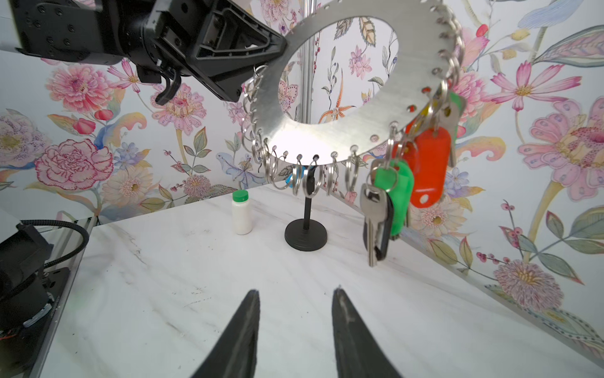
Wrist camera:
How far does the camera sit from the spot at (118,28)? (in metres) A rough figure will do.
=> ~0.23 m.
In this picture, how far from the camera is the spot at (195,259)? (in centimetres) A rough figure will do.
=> ~49 cm.
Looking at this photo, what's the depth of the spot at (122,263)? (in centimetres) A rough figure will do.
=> ~47 cm.
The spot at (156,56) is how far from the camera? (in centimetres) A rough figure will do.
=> ~21 cm.
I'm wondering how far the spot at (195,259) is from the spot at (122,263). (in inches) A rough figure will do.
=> ~6 in.
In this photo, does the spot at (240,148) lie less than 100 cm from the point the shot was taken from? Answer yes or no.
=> Yes.
